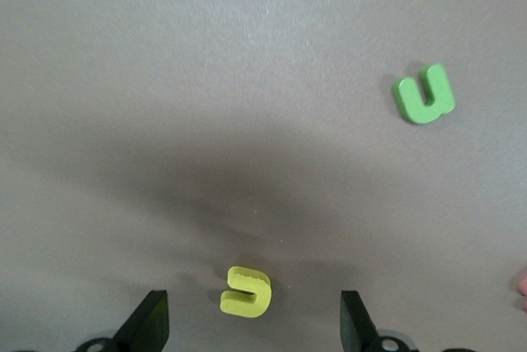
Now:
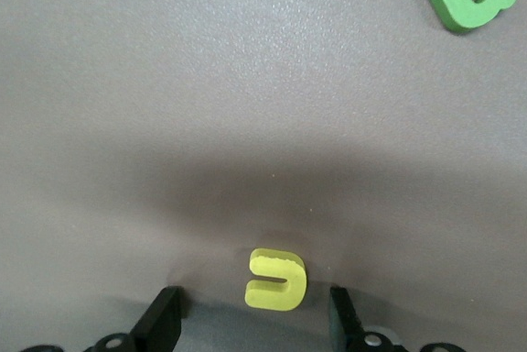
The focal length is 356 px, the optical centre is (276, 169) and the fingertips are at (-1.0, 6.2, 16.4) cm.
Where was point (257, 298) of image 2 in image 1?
[230, 306]
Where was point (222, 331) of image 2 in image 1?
[198, 329]
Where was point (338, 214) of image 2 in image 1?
[302, 246]
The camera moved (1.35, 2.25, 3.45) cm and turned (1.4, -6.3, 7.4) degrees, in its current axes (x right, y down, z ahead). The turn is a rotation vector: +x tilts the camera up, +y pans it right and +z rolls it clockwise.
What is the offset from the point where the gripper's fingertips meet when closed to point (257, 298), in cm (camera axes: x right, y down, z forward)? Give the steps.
Same point in image 1: (230, 306)
Lens distortion: small
Without the rotation = (230, 306) rotated by (-1.4, 6.3, -7.4) degrees = (288, 318)
Disparity in x = 288 − 257 = 31 px
Pixels from centre = 288 − 276 = 12 px
Depth = (focal length × move right − pixels from centre × move ahead) / disparity = (356 × 1.35 − 12 × 3.45) / 31 = (480.6 − 41.4) / 31 = 439.2 / 31 = 14.2 cm
Right of the camera = (x − centre x) × depth / focal length = (257 − 276) × 14.2 / 356 = -0.8 cm
Down from the camera = (y − centre y) × depth / focal length = (298 − 169) × 14.2 / 356 = 5.1 cm
From the fingertips = (right, down, depth) − fingertips = (-0.8, 5.1, 14.2) − (-1.0, 6.2, 16.4) = (0.2, -1.1, -2.2) cm
If I closed now, would that point be between the fingertips? maybe
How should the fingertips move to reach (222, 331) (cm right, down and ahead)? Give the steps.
Same point in image 1: (198, 329)
Lens distortion: small
Without the rotation = (198, 329) rotated by (-1.4, 6.3, -7.4) degrees = (259, 343)
Disparity in x = 259 − 222 = 37 px
Pixels from centre = 259 − 276 = -17 px
Depth = (focal length × move right − pixels from centre × move ahead) / disparity = (356 × 1.35 − (-17) × 3.45) / 37 = (480.6 − (-58.65)) / 37 = 539.25 / 37 = 14.6 cm
Right of the camera = (x − centre x) × depth / focal length = (222 − 276) × 14.6 / 356 = -2.2 cm
Down from the camera = (y − centre y) × depth / focal length = (331 − 169) × 14.6 / 356 = 6.6 cm
From the fingertips = (right, down, depth) − fingertips = (-2.2, 6.6, 14.6) − (-1.0, 6.2, 16.4) = (-1.2, 0.4, -1.8) cm
If I closed now, would that point be between the fingertips? yes
